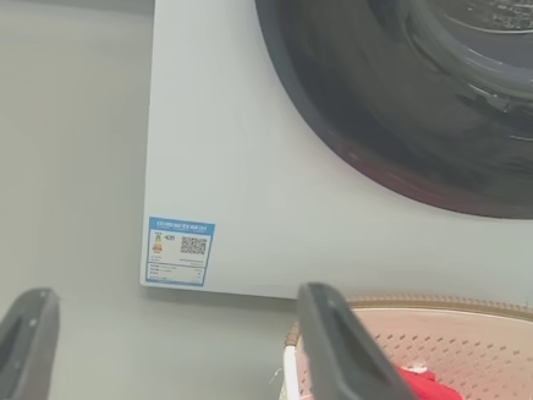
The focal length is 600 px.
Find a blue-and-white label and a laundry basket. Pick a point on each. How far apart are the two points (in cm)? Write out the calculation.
Blue-and-white label: pixel (175, 236), depth ≈ 62.2 cm
Laundry basket: pixel (501, 352), depth ≈ 58.9 cm
Offset in the image plane ≈ 34.2 cm
Depth offset = 62.2 - 58.9 = 3.3 cm
Straight-line distance = sqrt(offset in the image plane^2 + depth offset^2) = sqrt(34.2^2 + 3.3^2) = 34.4 cm
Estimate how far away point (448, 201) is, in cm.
50.7
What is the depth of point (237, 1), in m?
0.42
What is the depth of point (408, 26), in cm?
42.5
